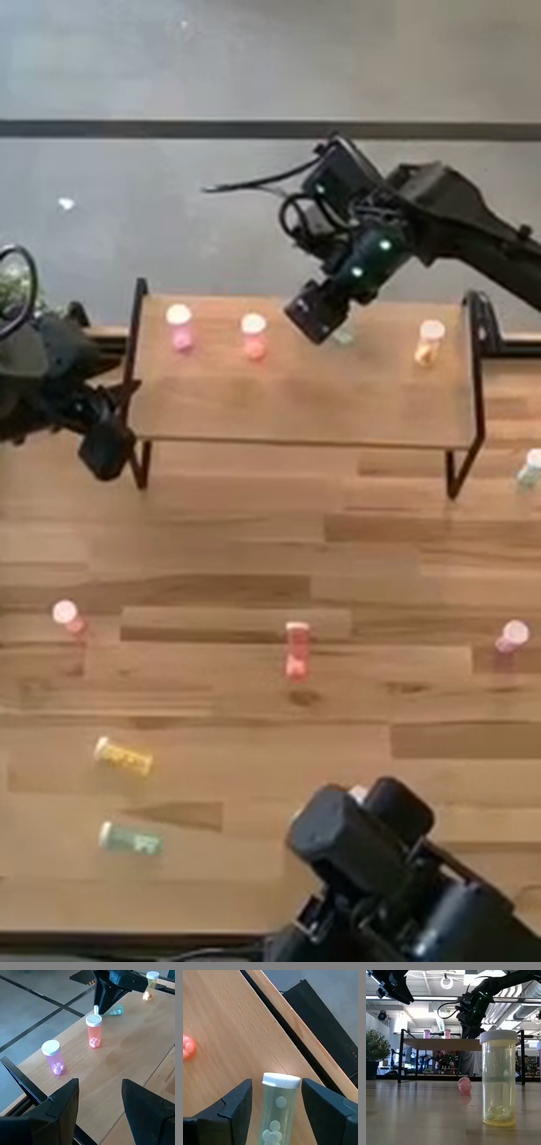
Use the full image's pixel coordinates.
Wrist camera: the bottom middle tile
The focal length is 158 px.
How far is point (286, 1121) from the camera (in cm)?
11.7
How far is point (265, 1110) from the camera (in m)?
0.118
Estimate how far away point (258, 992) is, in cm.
13.8
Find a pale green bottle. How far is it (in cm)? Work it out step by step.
Position in the image: (277, 1115)
Endpoints: (263, 1108), (294, 1110)
Apparent size = sqrt((294 - 263)^2 + (1110 - 1108)^2) = 31 px
Actual size ≈ 2.3 cm
Distance = focal length * actual size / apparent size = 158 * 2.3 / 31 = 11.7 cm
